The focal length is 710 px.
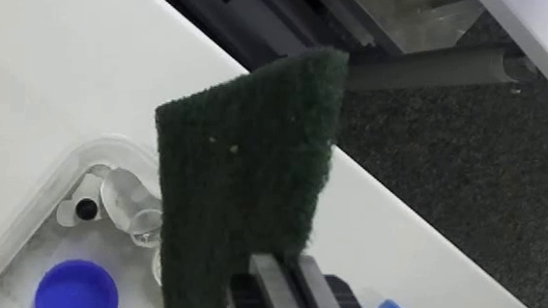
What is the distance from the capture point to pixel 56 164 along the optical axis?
31.9 centimetres

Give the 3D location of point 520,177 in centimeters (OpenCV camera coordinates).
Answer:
(46.9, 4.9, 146.0)

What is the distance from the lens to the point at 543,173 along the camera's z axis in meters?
1.475

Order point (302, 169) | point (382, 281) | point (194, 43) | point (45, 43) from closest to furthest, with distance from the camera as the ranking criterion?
point (302, 169) < point (45, 43) < point (194, 43) < point (382, 281)

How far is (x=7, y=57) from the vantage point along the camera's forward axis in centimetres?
31.0

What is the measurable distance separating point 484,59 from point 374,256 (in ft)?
1.180

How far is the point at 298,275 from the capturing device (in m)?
0.156

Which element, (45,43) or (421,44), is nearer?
(45,43)

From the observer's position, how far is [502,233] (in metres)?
1.462

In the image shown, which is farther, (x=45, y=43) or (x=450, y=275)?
(x=450, y=275)

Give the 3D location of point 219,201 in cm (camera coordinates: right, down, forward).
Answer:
(-1.5, 1.3, 19.8)

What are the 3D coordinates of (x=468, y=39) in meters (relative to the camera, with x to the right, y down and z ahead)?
(0.263, -0.156, 1.055)

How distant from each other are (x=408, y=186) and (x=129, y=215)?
3.657 feet

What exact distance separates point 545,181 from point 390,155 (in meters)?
0.331

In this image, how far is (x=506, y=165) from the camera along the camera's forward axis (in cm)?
144.7

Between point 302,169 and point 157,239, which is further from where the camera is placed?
point 157,239

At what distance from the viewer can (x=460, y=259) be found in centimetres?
38.9

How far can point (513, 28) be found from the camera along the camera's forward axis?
1.919 feet

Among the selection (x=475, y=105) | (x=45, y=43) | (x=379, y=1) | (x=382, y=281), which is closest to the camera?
(x=45, y=43)

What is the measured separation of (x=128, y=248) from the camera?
13.00 inches

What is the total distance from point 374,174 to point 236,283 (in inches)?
48.11

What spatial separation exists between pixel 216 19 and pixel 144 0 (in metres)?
0.804

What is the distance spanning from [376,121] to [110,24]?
3.486 ft
